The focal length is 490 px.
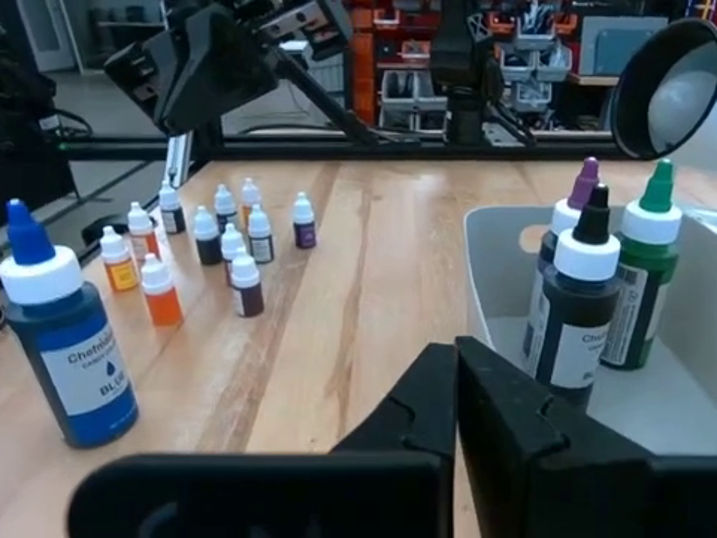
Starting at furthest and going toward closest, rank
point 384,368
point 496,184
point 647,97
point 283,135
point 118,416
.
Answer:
point 283,135, point 496,184, point 647,97, point 384,368, point 118,416

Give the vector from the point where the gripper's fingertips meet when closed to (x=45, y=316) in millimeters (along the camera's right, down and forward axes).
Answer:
(-151, 1, 107)

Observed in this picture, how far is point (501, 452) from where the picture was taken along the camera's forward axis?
6.9cm

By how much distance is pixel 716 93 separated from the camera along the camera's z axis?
313 millimetres

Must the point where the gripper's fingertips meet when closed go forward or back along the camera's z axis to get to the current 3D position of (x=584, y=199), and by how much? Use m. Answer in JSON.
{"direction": "forward", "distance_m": 0.121}

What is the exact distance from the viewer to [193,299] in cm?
36.9

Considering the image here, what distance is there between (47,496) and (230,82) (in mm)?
241

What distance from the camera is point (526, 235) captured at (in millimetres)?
297

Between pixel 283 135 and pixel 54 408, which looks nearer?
pixel 54 408

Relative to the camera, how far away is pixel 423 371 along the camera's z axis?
85mm

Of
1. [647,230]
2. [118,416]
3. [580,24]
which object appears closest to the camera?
[647,230]

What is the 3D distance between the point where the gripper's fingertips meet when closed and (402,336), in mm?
210

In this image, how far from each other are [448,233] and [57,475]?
33.8cm

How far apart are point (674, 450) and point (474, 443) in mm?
196

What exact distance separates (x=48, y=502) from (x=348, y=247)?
0.903 feet

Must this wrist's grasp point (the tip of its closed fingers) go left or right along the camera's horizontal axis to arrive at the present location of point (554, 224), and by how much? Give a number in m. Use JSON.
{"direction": "right", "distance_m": 0.079}

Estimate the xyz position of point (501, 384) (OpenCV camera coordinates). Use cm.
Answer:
(2.4, 1.9, 7.8)

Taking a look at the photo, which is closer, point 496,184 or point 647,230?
point 647,230

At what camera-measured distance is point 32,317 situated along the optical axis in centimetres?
21.4

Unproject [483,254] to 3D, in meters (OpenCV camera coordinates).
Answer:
(0.079, -0.009, 0.299)

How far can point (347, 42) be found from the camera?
0.991ft

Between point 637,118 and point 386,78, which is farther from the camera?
point 386,78

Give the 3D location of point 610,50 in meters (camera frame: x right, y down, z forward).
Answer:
(1.063, -0.926, 1.943)

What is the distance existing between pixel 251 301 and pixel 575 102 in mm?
2266

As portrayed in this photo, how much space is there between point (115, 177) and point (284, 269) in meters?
3.429

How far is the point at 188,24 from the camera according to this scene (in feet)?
0.983

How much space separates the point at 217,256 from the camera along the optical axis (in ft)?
1.365
